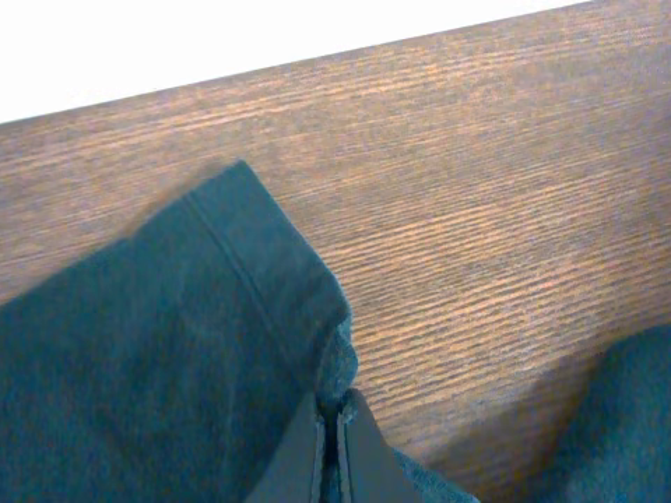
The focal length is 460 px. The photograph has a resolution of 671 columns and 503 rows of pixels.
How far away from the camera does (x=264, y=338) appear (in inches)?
5.37

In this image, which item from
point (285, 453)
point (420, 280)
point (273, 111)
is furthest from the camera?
point (273, 111)

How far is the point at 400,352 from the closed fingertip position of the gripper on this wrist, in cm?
5.2

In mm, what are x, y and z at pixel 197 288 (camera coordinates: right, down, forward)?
(-43, 12, 142)

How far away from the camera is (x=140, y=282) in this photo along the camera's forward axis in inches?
5.62

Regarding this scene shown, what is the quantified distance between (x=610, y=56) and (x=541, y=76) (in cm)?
3.4

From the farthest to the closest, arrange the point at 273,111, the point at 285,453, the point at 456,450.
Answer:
the point at 273,111 > the point at 456,450 > the point at 285,453

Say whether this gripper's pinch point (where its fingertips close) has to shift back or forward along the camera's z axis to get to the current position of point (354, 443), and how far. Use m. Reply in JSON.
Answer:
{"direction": "back", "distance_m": 0.026}

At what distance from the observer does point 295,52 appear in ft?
0.612

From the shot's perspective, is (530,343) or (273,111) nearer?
(530,343)

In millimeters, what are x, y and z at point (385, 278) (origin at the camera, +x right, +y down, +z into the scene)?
(17, 9, 152)

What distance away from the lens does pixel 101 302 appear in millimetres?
140

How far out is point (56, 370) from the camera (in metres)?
0.131

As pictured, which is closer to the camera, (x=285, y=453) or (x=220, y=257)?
(x=285, y=453)

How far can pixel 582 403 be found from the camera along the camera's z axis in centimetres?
13.7

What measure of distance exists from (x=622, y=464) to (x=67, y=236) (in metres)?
0.187

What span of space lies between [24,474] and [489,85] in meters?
0.206

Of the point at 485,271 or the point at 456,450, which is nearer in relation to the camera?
the point at 456,450

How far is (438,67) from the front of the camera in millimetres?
189

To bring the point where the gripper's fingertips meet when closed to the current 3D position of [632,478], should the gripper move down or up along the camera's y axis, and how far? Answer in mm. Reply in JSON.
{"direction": "down", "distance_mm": 29}

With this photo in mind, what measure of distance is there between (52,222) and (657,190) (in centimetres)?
22.0

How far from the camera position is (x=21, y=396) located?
128mm

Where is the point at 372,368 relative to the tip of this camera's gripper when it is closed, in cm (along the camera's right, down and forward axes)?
(1.2, 0.2, 4.5)

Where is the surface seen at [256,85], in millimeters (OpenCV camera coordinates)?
(-32, -67, 183)

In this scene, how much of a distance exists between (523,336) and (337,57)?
0.132 m

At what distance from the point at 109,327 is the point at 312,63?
12.8 centimetres

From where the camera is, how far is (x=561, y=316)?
148 millimetres
